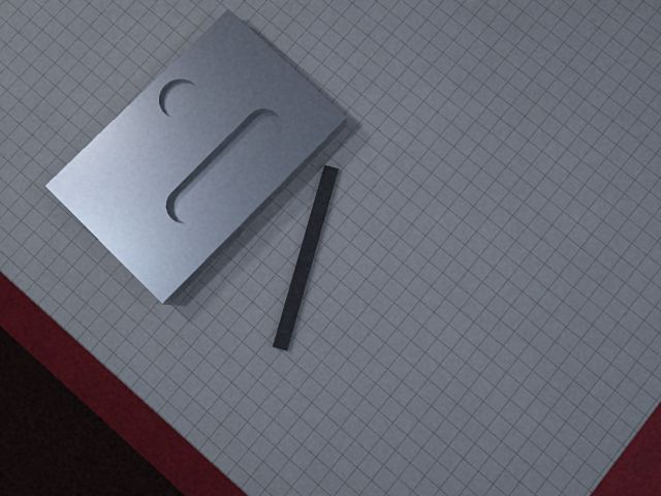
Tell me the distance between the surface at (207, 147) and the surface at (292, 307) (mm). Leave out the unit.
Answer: 149
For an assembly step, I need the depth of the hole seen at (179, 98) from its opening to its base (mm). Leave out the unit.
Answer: 4
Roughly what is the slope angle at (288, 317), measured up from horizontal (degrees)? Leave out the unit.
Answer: 1
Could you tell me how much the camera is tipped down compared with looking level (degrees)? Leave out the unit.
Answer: 83
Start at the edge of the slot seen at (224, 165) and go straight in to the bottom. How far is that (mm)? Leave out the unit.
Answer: 7
